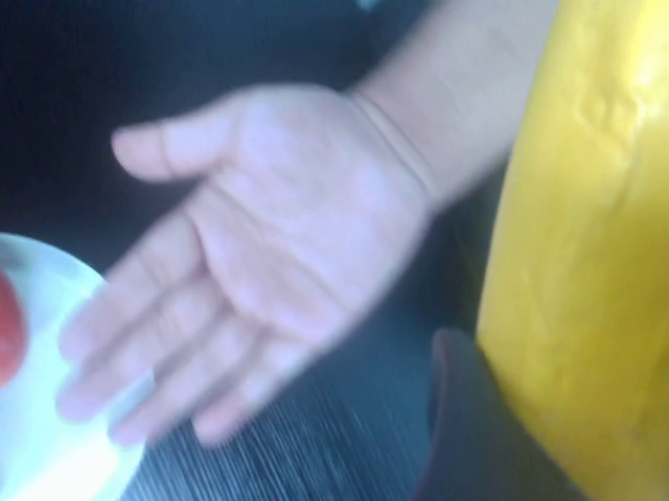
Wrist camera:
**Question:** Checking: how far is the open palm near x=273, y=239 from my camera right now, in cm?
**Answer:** 23.9 cm.

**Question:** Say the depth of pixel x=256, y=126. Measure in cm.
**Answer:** 22.4 cm.

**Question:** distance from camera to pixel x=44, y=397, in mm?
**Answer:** 337 mm.

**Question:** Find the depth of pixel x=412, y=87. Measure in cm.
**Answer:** 25.1 cm.

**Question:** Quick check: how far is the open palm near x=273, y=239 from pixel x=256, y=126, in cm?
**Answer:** 4.3 cm.

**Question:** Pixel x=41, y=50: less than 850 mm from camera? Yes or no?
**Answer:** Yes.

